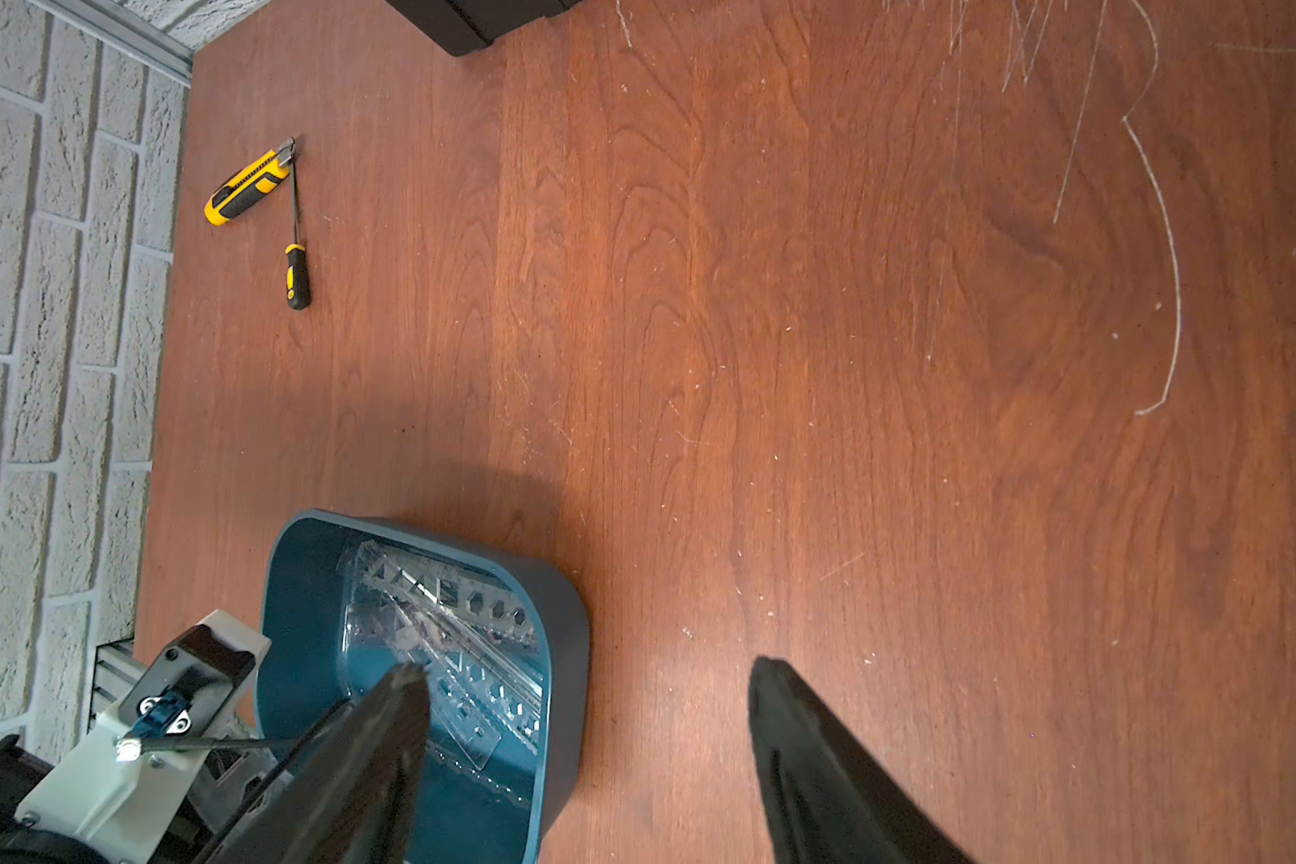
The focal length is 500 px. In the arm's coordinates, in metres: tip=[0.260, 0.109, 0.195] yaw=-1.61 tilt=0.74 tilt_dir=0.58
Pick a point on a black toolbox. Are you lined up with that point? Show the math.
Black toolbox: pixel (483, 7)
Spot straight below the gripper: (767, 556)
Offset right in the image ≈ -0.173 m
Offset up in the image ≈ 0.334 m
Image right, in the arm's axes = (cos(yaw), sin(yaw)) = (cos(-1.61), sin(-1.61)) = (-0.039, -0.999)
Image up, in the arm's axes = (-sin(yaw), cos(yaw)) = (0.999, -0.039)
Move = offset right × image right + offset up × image up = -0.173 × (-0.039, -0.999) + 0.334 × (0.999, -0.039) = (0.340, 0.160) m
Target = tip + move = (0.260, 0.109) + (0.340, 0.160) = (0.600, 0.269) m
Distance to move = √(0.340² + 0.160²) = 0.376 m
Lined up (within 0.02 m)? 0.376 ≥ 0.02, so no
